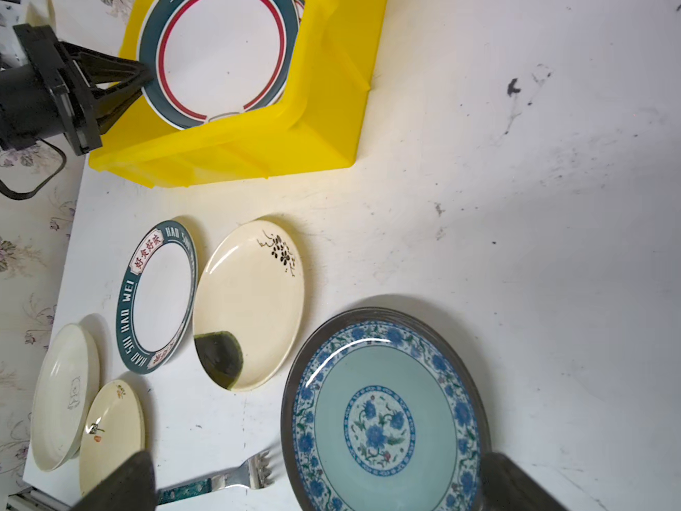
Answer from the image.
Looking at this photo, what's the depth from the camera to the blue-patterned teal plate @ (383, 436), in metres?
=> Approximately 0.237 metres.
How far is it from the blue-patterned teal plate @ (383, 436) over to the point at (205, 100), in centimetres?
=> Approximately 33.3 centimetres.
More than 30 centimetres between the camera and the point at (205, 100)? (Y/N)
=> Y.
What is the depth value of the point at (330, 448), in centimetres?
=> Approximately 25.3 centimetres.
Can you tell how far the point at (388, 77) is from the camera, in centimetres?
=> Approximately 31.3 centimetres.
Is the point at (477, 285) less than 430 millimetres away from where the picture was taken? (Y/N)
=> Y.
